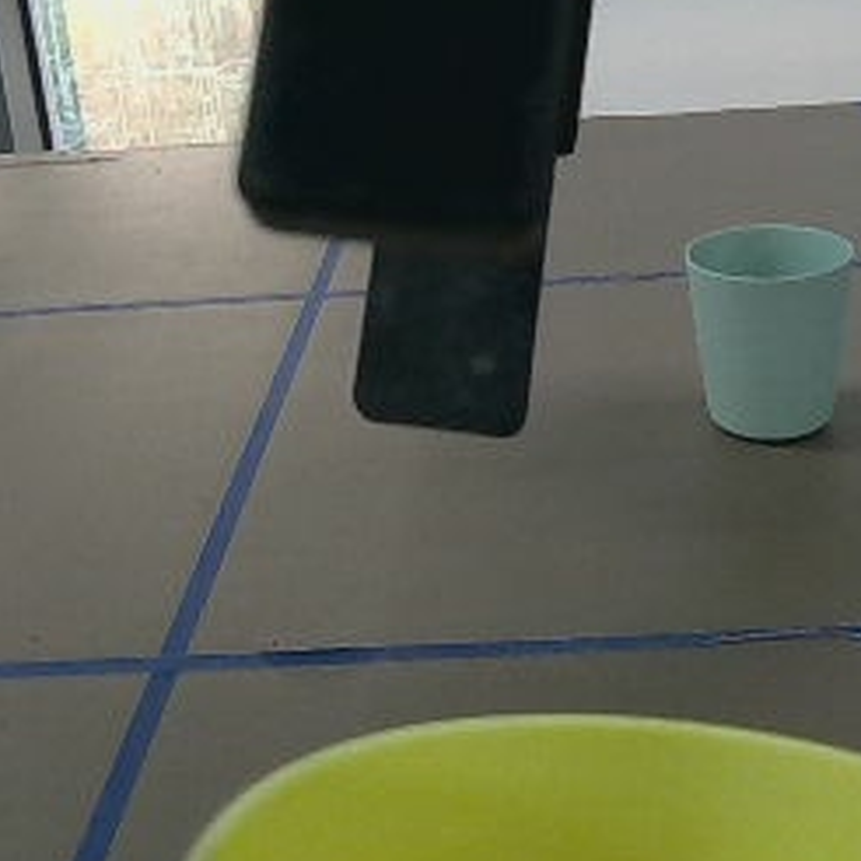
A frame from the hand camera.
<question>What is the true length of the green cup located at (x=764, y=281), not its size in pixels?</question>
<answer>I'd say 0.105 meters.</answer>
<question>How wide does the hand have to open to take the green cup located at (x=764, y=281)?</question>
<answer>It measures about 0.066 meters.</answer>
